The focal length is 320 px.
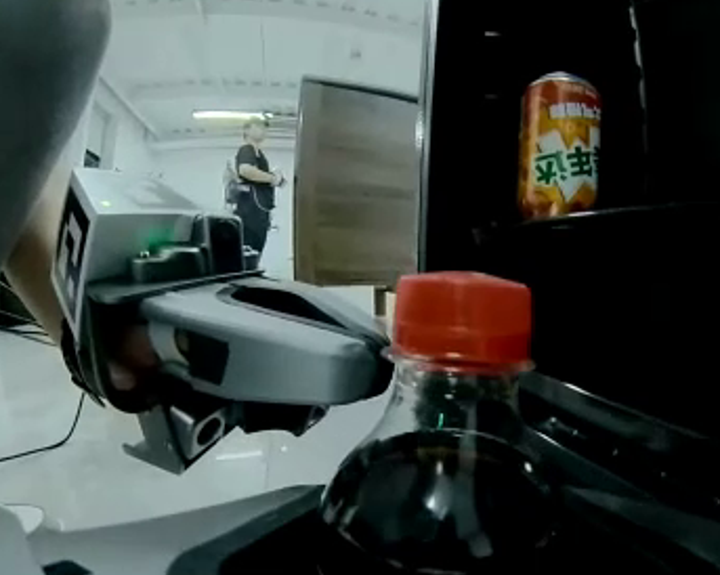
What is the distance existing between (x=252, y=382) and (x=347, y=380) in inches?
1.44

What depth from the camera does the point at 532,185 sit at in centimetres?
19.7

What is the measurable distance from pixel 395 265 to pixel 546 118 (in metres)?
0.693

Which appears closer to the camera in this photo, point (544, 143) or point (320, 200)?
point (544, 143)

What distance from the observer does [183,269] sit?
15.7 centimetres

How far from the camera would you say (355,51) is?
3.611 metres

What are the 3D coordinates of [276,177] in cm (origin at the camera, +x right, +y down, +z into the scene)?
(-79.3, -101.3, 298.3)

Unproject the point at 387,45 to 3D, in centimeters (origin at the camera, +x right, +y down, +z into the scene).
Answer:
(16.5, -292.0, 343.4)

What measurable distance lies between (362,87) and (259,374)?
3.036 ft

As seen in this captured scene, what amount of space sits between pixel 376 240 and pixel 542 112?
0.685 m

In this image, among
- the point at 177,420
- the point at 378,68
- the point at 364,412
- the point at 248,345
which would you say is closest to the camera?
the point at 248,345

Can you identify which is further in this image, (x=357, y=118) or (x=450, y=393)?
(x=357, y=118)

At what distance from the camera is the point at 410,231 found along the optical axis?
0.877 metres

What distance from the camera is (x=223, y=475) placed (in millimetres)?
347

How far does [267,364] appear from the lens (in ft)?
0.379

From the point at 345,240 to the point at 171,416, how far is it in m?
0.732

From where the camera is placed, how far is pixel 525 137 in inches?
7.92

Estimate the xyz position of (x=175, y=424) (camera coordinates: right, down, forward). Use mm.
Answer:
(-99, 67, 152)

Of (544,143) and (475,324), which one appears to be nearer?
(475,324)

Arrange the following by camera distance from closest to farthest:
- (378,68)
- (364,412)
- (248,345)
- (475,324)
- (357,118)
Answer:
(475,324) → (248,345) → (364,412) → (357,118) → (378,68)

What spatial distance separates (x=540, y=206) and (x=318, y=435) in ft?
1.326

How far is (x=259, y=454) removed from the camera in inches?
15.30

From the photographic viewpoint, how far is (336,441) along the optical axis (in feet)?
1.340
